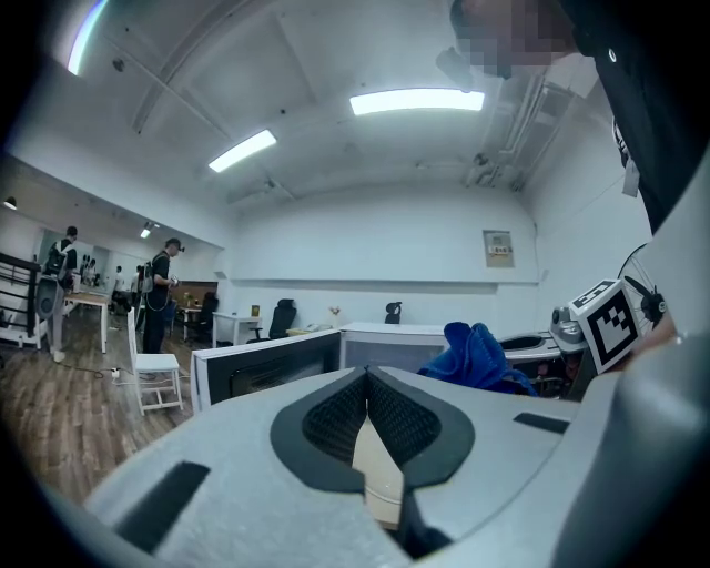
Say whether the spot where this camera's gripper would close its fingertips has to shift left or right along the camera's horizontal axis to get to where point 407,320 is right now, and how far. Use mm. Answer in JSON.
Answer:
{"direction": "right", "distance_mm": 656}

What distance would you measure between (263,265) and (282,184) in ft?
5.018

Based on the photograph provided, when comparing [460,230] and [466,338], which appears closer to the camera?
[466,338]

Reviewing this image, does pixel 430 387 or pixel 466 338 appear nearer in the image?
pixel 430 387

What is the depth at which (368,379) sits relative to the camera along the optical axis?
0.099m

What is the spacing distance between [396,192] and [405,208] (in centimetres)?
32.3

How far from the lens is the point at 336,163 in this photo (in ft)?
7.489

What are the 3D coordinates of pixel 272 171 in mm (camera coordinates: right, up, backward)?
(-1501, 1965, -2396)

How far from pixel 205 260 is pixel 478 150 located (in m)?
5.638

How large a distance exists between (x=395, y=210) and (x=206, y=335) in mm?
4618

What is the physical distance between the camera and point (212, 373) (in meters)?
0.137

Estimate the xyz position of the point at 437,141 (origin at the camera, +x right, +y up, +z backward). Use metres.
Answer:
(1.027, 1.873, -1.677)

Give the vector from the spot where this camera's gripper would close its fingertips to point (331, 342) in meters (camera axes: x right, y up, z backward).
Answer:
(-0.077, -0.091, -0.292)

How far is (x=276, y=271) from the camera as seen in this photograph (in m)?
2.803

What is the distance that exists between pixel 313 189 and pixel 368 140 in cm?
127.1

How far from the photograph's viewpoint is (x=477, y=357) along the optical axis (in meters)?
0.143

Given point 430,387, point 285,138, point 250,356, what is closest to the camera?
point 430,387

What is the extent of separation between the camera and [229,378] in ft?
0.521

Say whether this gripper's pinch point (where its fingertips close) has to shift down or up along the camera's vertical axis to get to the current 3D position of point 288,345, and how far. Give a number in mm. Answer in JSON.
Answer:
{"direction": "down", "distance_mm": 50}

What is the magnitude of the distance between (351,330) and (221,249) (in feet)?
13.548

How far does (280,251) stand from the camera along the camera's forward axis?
9.302 ft

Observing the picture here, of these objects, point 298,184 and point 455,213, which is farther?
point 298,184

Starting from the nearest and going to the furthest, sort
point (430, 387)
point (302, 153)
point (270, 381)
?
point (430, 387), point (270, 381), point (302, 153)

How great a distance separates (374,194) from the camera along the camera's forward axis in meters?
2.494

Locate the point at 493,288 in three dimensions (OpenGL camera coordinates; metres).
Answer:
(1.838, -0.062, -1.944)

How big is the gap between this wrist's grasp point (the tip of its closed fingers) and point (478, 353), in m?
0.122

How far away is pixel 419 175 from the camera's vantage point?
2199mm
